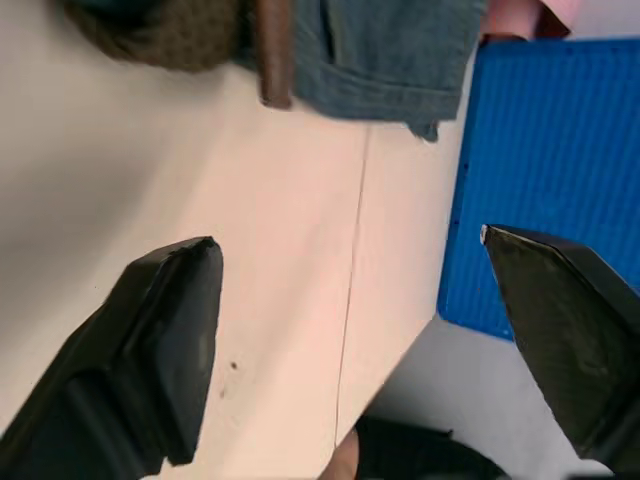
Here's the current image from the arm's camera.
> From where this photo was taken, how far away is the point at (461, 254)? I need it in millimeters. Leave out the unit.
588
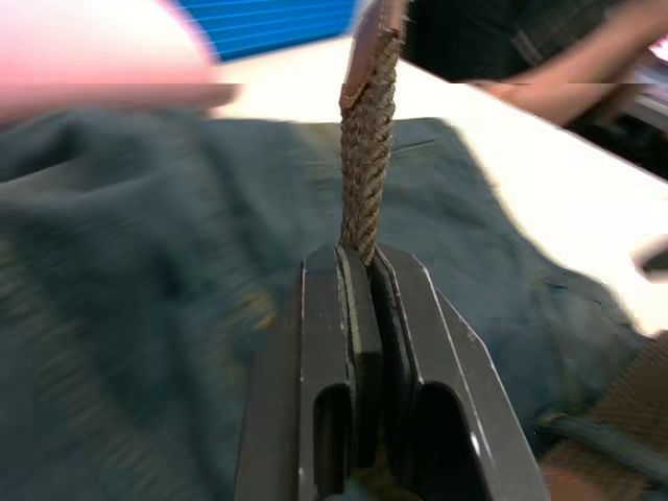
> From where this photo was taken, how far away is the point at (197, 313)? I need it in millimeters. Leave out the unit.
179
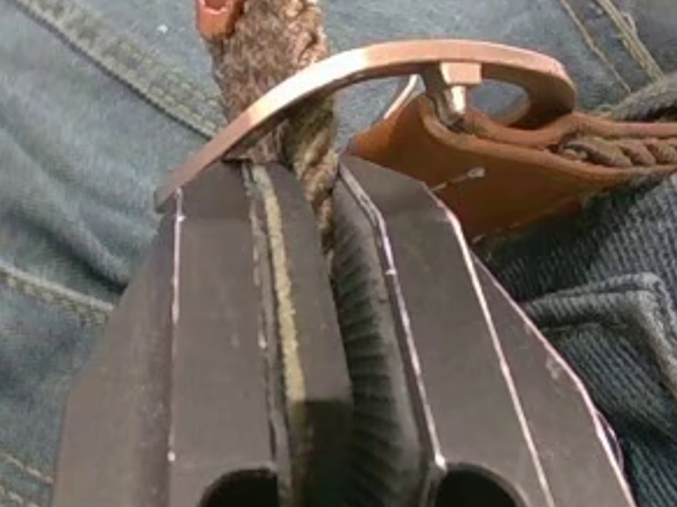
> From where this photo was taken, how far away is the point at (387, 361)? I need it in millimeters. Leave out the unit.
66
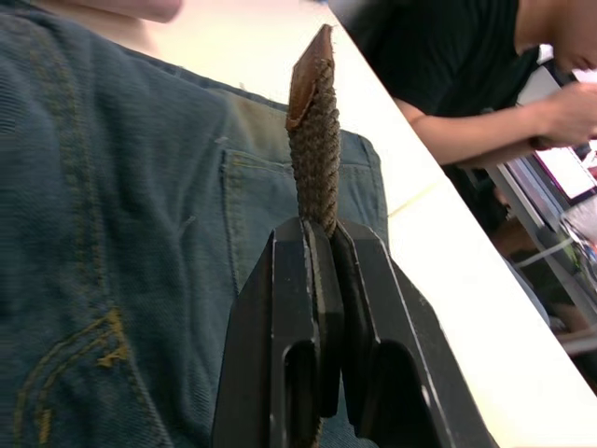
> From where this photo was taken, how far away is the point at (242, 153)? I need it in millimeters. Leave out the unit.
233
